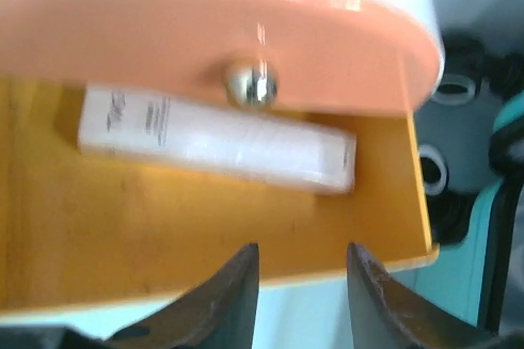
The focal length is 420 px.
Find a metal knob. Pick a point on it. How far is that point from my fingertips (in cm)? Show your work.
Where the fingertips would meet: pixel (301, 244), depth ≈ 14.9 cm
Metal knob: pixel (252, 81), depth ≈ 15.3 cm
Ahead = object depth - fingertip depth = 15.3 - 14.9 = 0.4 cm
Right of the fingertips ≈ -1.8 cm
Down from the fingertips ≈ -5.9 cm
Distance = sqrt(ahead^2 + right^2 + down^2) = sqrt(0.4^2 + (-1.8)^2 + (-5.9)^2) = 6.2 cm
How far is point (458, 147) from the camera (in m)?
0.441
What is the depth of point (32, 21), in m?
0.123
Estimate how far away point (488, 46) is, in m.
0.417
